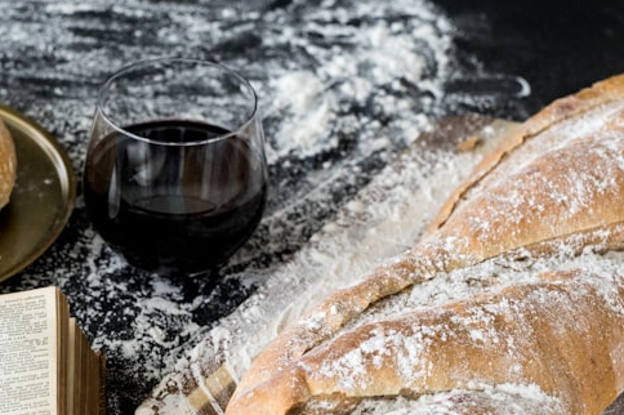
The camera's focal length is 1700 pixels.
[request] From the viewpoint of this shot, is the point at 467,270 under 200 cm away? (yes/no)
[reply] yes
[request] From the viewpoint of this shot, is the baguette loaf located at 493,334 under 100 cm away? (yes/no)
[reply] yes
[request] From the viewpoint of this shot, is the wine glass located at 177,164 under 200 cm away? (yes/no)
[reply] yes
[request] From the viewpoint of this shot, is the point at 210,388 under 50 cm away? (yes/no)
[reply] no
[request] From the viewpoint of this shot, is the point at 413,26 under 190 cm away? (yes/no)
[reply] yes
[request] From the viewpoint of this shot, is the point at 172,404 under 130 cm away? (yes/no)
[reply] yes
